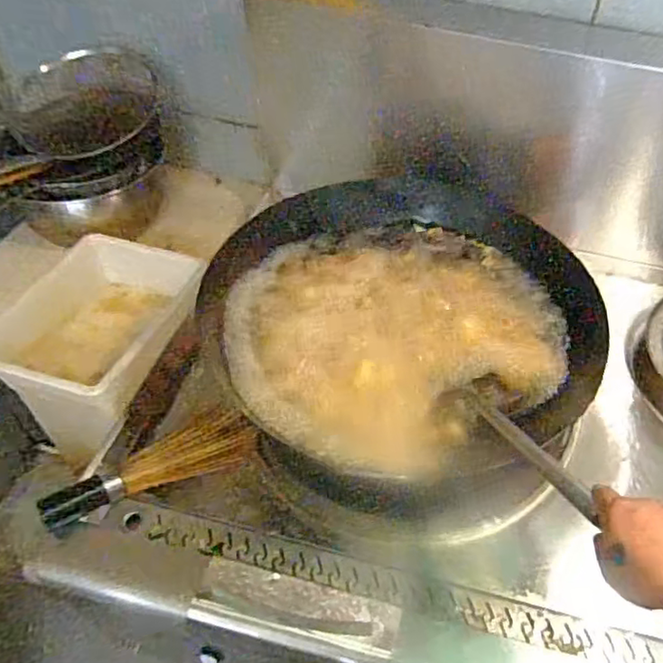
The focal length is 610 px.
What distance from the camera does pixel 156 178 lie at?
4.333ft

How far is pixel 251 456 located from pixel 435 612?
324 millimetres

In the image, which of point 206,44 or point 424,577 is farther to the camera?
point 206,44

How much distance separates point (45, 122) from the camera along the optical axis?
1.235 meters

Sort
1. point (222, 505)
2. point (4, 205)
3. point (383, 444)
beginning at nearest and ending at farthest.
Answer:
point (383, 444), point (222, 505), point (4, 205)

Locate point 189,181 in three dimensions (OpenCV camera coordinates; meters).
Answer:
(-0.291, -0.314, 1.361)

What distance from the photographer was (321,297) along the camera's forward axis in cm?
87.3

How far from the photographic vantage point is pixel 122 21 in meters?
1.236

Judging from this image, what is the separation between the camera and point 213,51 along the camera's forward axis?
1267mm

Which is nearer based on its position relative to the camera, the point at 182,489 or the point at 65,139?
the point at 182,489

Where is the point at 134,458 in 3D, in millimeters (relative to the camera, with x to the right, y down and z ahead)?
(-260, 173, 862)

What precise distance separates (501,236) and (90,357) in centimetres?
71.1

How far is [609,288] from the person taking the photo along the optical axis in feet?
3.638

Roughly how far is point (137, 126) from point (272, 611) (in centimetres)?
98.6

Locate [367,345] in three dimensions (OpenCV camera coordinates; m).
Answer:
(0.051, 0.021, 0.818)

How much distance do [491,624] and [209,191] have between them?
3.403 feet

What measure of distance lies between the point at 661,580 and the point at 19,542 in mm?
1479

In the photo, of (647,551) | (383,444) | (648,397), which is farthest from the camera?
(648,397)

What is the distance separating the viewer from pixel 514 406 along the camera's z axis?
0.794 metres

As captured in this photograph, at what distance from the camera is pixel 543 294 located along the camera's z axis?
876 mm

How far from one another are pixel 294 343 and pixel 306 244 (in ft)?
0.659

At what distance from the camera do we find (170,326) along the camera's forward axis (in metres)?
1.010

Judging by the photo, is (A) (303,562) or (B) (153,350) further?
(B) (153,350)
